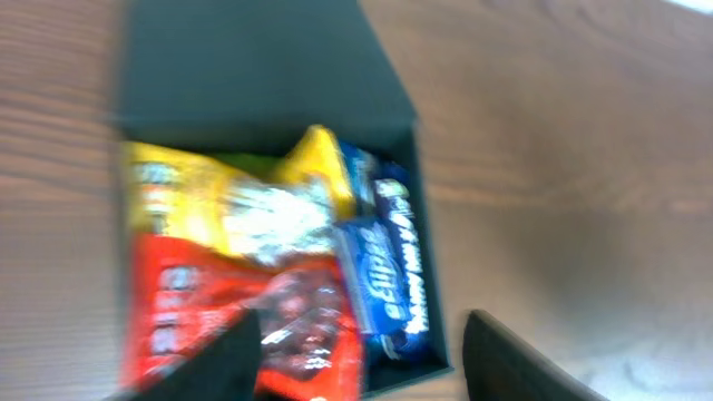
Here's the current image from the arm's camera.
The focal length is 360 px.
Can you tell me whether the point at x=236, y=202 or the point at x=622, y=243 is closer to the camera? The point at x=236, y=202.
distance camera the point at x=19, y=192 24.3 cm.
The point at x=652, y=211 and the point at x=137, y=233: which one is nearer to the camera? The point at x=137, y=233.
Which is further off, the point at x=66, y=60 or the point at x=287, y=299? The point at x=66, y=60.
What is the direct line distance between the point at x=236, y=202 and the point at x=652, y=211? 53.4 cm.
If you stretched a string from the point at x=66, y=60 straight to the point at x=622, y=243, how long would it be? 59.9 cm.
